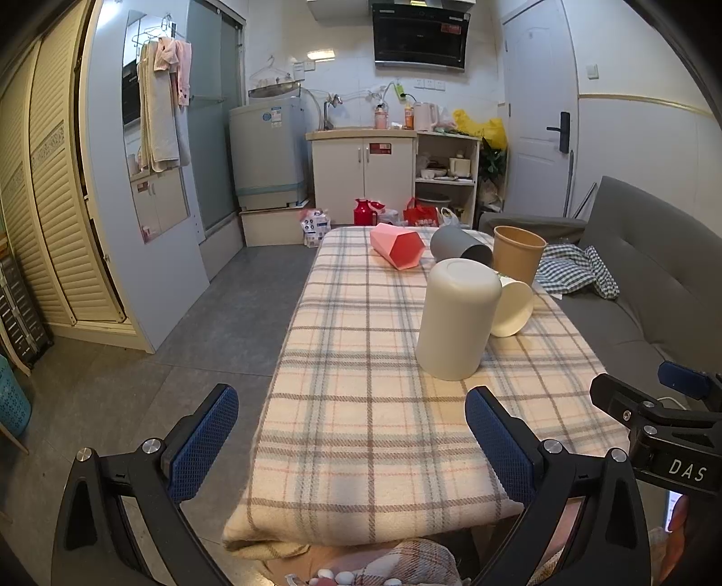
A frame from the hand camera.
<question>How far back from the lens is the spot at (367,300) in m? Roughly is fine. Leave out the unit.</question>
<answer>0.38</answer>
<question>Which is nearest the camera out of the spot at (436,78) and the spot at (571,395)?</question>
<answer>spot at (571,395)</answer>
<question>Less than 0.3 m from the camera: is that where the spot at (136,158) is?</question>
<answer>no</answer>
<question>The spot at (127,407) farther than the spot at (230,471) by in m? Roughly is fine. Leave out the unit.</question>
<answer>0.14</answer>
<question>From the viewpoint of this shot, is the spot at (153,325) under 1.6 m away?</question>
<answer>yes</answer>
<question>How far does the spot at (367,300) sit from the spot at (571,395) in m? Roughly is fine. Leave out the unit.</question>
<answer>0.29</answer>
